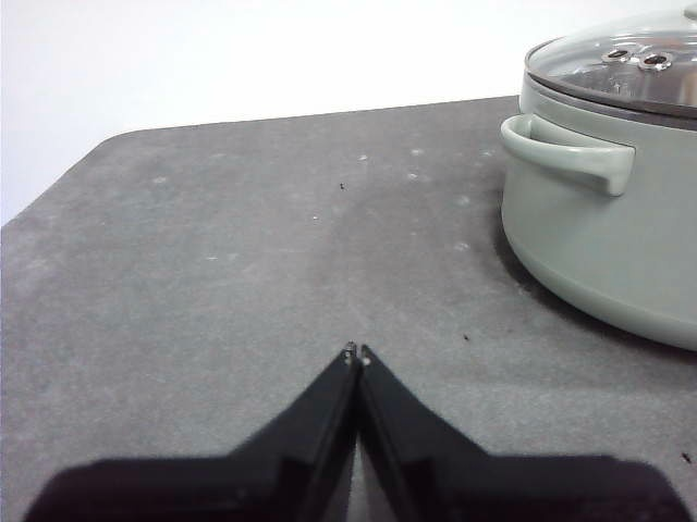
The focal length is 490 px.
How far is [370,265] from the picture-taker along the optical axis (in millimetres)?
384

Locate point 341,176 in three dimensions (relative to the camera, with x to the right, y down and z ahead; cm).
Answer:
(-1.7, -9.3, 54.1)

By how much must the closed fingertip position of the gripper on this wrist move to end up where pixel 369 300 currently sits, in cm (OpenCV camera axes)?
(0.9, 0.1, 21.4)

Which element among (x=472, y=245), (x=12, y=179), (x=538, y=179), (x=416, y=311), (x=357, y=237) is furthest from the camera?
(x=12, y=179)

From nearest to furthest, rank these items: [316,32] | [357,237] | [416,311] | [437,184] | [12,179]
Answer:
[416,311]
[357,237]
[437,184]
[316,32]
[12,179]

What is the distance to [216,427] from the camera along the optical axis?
26.2 centimetres

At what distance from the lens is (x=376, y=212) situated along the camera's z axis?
1.509 feet

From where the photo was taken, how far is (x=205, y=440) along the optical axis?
256 mm

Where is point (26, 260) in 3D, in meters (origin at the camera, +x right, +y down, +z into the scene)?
(-0.285, -0.001, 0.430)

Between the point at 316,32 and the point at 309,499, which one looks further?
the point at 316,32

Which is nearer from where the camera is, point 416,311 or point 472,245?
point 416,311

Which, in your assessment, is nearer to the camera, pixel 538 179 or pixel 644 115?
pixel 644 115

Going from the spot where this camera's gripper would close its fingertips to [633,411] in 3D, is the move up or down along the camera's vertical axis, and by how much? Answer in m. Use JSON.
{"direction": "down", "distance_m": 0.049}

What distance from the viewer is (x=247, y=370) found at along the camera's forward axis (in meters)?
0.296

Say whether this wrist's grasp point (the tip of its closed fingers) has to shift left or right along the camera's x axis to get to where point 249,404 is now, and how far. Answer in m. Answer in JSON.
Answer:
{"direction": "left", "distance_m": 0.059}

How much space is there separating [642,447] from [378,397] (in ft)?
0.641

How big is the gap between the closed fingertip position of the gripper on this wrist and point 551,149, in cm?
16.3

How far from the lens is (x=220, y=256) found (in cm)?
41.2

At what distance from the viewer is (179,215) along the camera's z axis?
1.588 feet

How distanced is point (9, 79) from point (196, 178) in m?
0.354

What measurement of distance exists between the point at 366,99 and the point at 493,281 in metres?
0.482

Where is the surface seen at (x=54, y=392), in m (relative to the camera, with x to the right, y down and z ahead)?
(-0.179, 0.077, 0.294)

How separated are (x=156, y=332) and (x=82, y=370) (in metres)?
0.048

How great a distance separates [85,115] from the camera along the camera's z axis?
0.716 m

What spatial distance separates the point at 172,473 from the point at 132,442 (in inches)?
9.32

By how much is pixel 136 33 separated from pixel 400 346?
1.994ft

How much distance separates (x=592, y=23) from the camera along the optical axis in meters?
0.724
